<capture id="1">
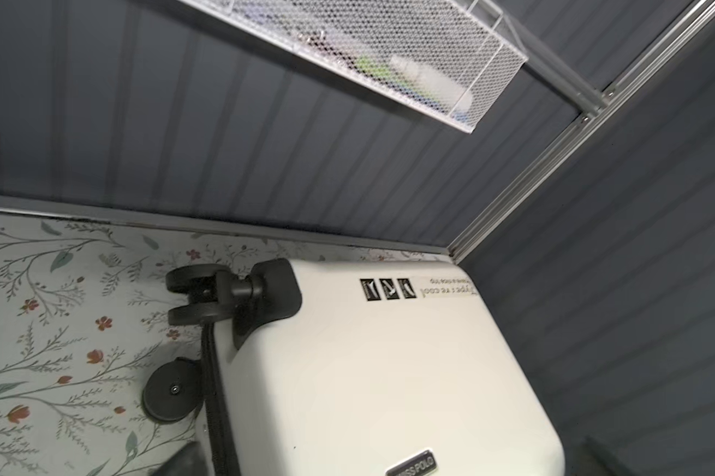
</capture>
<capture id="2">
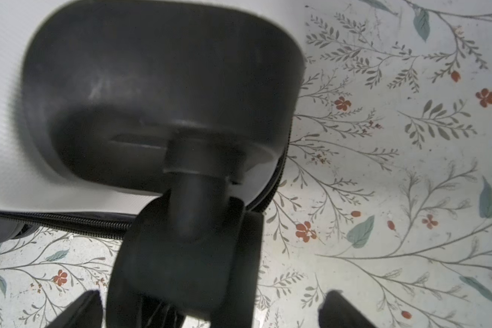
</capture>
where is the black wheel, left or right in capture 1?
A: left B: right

A

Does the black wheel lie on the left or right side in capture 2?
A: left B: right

A

